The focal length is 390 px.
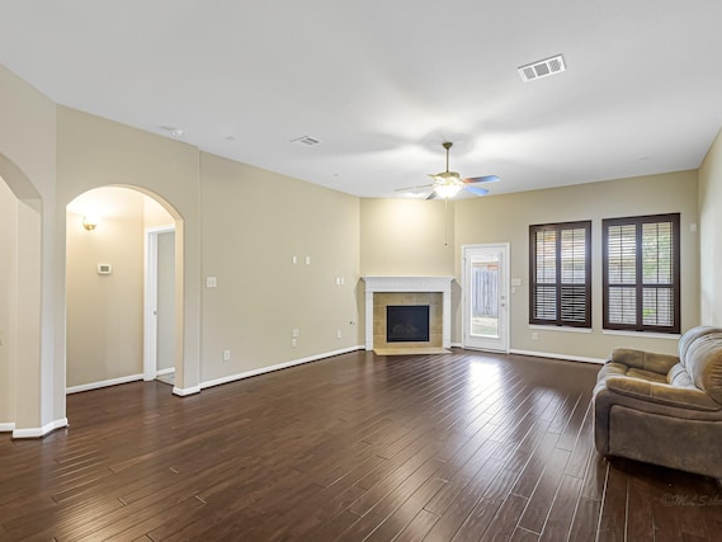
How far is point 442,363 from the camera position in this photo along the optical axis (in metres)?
6.47

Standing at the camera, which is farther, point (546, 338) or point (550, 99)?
point (546, 338)

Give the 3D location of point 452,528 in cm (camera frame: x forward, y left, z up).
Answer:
(225, -53, -150)

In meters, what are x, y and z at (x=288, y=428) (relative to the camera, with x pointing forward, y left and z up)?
(3.73, 0.70, -1.52)

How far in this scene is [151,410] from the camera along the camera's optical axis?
4.24 m

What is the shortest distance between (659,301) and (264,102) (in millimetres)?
6427

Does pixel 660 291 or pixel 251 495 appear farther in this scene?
pixel 660 291

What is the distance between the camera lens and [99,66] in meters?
3.04

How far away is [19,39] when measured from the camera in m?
2.72

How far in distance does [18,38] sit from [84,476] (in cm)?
315

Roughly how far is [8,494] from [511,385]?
201 inches

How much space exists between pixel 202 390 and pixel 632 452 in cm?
454

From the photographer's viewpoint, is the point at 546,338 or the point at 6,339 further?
the point at 546,338

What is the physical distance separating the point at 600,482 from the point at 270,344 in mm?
4423

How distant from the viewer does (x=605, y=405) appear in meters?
3.03

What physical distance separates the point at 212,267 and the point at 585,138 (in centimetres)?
487

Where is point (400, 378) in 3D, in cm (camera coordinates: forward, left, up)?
(553, -56, -155)

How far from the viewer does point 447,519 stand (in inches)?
91.8

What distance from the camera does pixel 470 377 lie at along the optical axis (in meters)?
5.58

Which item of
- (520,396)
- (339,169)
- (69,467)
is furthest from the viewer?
(339,169)

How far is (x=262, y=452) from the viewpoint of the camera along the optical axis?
323cm

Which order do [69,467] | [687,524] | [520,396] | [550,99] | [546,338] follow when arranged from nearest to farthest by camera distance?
[687,524]
[69,467]
[550,99]
[520,396]
[546,338]

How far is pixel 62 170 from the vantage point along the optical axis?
3710mm
